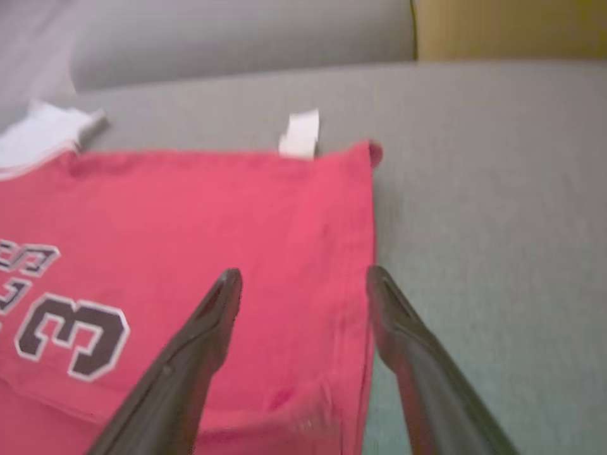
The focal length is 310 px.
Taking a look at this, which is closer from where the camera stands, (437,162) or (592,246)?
(592,246)

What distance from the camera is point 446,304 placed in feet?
0.56

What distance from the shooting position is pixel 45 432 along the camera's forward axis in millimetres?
160

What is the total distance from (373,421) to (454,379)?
0.341ft

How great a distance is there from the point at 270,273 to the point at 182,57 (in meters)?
0.42

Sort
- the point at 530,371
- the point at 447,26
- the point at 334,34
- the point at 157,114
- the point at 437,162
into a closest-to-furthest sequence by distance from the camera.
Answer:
the point at 530,371 → the point at 437,162 → the point at 157,114 → the point at 447,26 → the point at 334,34

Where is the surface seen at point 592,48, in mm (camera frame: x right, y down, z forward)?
(327, -203, 356)

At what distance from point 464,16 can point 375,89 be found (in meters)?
0.18

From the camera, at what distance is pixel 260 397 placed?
0.510 ft

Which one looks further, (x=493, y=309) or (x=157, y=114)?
(x=157, y=114)

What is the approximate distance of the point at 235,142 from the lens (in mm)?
265

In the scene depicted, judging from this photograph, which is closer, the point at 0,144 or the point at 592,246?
the point at 592,246

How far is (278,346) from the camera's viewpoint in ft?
0.55

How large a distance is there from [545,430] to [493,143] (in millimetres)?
186

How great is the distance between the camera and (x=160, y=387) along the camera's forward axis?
62 mm

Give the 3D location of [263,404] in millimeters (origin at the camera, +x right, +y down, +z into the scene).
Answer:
(-20, 91, 152)

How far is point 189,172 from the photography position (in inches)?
9.75

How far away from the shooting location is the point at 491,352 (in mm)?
157

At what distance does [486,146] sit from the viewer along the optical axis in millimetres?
233

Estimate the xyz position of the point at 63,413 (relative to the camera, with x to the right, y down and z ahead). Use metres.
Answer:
(-0.138, 0.106, 0.164)

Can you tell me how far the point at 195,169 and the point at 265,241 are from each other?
0.09 m

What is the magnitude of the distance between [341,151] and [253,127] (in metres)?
0.09

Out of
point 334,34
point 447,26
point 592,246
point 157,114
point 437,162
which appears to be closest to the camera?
point 592,246
